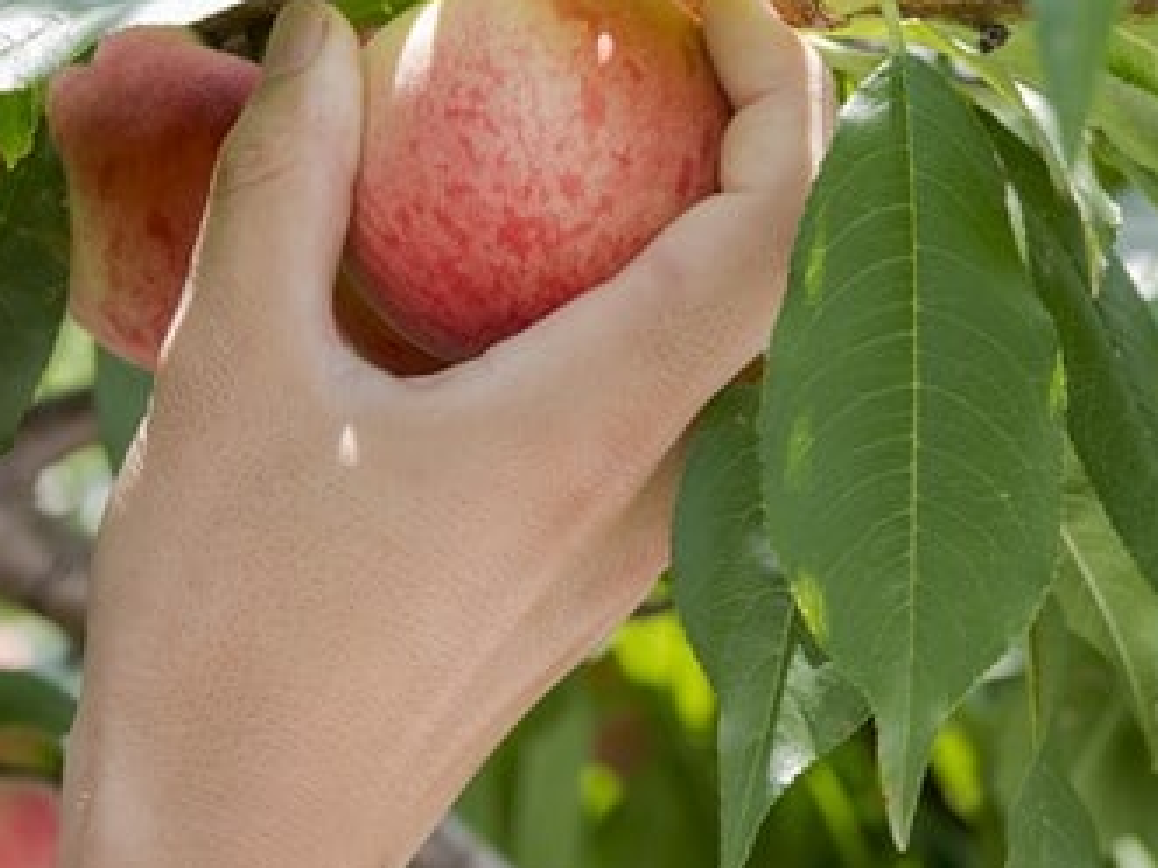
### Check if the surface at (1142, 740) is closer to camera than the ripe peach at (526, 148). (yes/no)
No.

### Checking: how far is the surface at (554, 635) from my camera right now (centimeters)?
~93.2 centimeters.

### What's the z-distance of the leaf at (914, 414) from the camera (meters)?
~0.823 meters.

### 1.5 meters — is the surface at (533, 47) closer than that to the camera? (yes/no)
Yes.

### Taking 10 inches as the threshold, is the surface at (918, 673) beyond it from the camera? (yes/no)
Yes.

